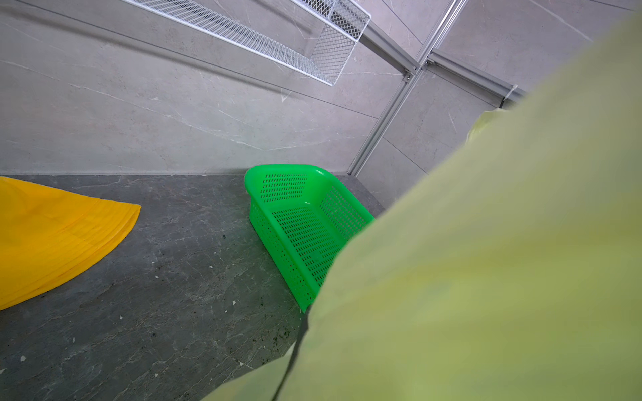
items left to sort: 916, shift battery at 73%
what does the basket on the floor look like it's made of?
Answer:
It looks like molded plastic.
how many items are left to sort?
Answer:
916 items
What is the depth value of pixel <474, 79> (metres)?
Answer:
0.658m
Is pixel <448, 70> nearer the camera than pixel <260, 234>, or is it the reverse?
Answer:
Pixel <260, 234>
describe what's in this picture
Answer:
A tilted view of a green perforated basket on a dark grey floor, with yellow material at the left, a pale yellow-green sheet-like thing blocking the right, and a white wire rack on a grey wall above.
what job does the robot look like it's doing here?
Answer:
unclear, maybe handling cloth or laundry
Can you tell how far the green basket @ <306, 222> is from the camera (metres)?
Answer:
0.567m
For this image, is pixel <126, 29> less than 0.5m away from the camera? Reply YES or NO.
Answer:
YES
